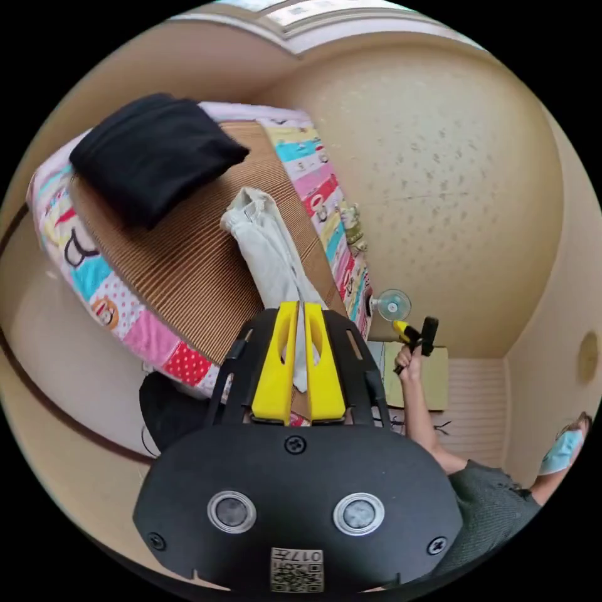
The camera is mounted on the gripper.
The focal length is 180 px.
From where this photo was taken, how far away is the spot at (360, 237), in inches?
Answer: I'd estimate 49.6 in.
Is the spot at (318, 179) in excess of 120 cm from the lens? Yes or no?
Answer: No.
